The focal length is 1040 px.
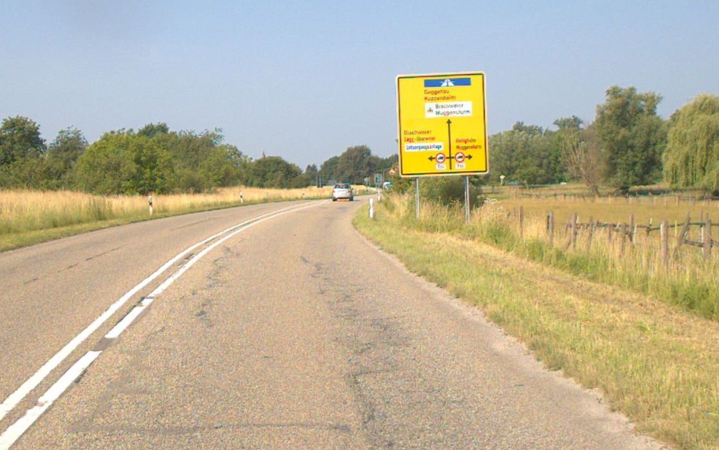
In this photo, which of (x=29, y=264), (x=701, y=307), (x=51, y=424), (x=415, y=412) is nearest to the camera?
(x=51, y=424)

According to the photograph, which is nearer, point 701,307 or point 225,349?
point 225,349

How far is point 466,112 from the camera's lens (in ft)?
121

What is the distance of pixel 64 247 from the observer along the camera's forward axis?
24542 mm

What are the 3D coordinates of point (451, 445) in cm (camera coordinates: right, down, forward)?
(54, 125, 627)

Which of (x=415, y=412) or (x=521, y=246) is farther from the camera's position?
(x=521, y=246)

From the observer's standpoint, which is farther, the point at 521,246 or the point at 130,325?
the point at 521,246

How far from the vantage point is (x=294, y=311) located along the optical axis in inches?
481

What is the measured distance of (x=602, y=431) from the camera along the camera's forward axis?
6.54 meters

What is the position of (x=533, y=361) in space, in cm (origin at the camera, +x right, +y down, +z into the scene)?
(146, 110, 897)

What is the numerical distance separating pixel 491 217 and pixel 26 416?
1054 inches

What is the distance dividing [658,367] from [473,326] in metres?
3.33

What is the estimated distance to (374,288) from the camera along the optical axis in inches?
593

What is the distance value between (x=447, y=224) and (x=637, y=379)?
27014 millimetres

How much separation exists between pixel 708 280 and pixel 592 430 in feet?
35.0

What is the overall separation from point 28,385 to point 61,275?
372 inches

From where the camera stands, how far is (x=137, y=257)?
21.2 m

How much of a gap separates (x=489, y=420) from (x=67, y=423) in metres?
2.71

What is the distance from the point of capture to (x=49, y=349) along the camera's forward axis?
937 centimetres

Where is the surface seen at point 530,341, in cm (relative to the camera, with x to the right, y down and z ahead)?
(158, 103, 985)

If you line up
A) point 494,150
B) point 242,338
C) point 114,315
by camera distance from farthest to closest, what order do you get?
point 494,150, point 114,315, point 242,338

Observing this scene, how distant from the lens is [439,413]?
7044 millimetres

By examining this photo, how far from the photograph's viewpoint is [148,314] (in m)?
11.8
